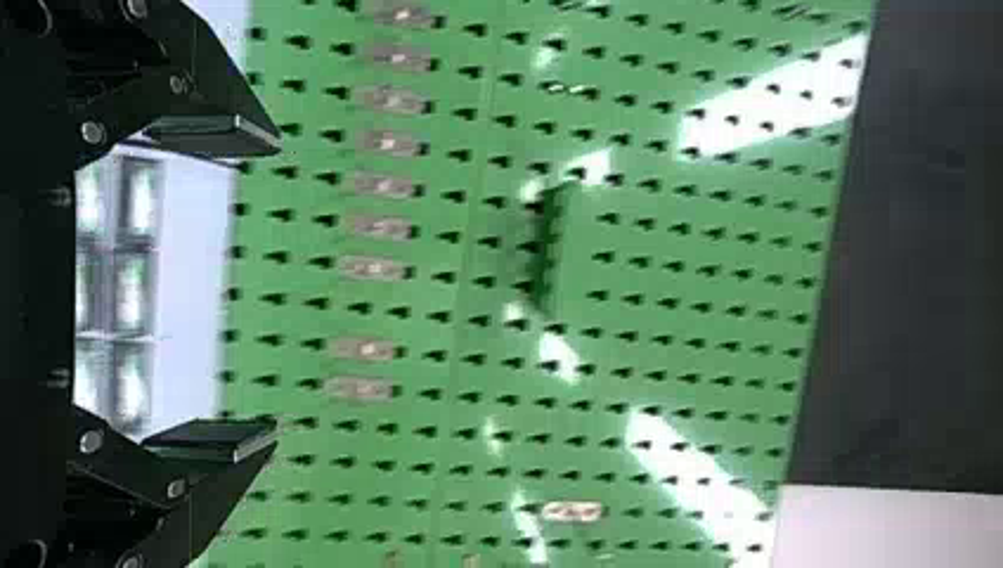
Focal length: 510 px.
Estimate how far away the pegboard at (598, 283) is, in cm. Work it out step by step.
True size ≈ 77.0 cm
Endpoints: (230, 283), (817, 283)
Apparent size = 817 - 230 = 587 px
Distance = focal length * true size / apparent size = 510 * 77.0 / 587 = 66.9 cm
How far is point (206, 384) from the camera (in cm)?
57.5
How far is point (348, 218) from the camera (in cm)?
61.0
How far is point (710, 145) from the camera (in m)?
0.666
